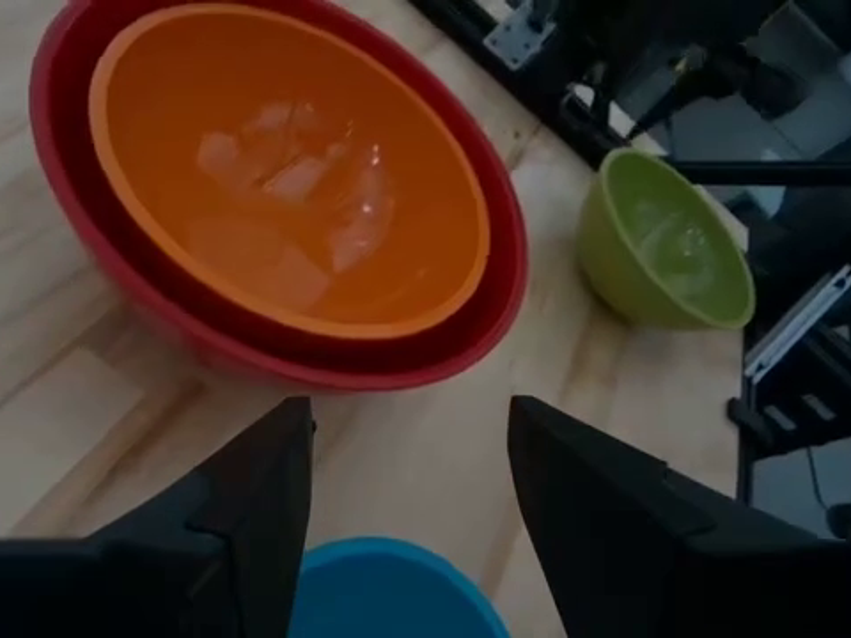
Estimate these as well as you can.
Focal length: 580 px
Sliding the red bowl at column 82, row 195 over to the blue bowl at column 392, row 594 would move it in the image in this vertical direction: down.
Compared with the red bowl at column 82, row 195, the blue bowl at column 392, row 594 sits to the right in the photo.
